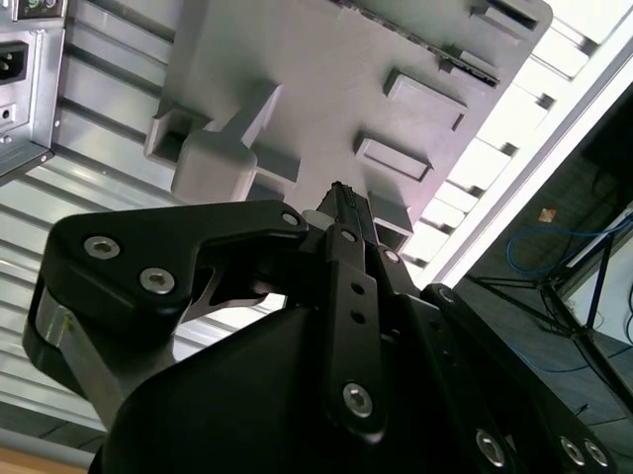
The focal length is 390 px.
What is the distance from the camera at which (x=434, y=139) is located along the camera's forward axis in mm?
286

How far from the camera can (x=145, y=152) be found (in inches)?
10.20

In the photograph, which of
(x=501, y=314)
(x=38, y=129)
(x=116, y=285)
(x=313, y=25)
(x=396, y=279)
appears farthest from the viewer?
(x=501, y=314)

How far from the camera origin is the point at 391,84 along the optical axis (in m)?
0.260

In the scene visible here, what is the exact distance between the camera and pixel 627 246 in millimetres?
1148

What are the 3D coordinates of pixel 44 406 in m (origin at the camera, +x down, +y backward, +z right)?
(0.217, -0.487, -0.341)

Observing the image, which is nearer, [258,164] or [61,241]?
[61,241]

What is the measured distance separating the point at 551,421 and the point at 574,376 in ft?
6.442

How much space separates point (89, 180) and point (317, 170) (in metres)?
0.189

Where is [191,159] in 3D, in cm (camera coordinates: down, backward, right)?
(-2.9, -15.3, -4.8)

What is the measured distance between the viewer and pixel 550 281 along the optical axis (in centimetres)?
124.6

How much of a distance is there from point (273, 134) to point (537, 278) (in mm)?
1373

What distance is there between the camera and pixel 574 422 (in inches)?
3.50

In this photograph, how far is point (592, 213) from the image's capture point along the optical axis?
4.052 ft

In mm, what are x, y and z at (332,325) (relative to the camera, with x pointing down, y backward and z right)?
(19, -80, 4)

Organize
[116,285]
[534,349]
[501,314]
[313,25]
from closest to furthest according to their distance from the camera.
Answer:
[116,285], [313,25], [501,314], [534,349]

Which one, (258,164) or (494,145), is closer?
(258,164)

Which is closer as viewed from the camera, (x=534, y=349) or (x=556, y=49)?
(x=556, y=49)

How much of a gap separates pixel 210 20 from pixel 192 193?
0.152 m

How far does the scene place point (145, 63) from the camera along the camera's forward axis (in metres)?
0.273

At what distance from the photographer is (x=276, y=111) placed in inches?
10.99

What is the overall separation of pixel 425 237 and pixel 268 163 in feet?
0.500

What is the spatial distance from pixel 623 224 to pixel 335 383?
118.9 centimetres
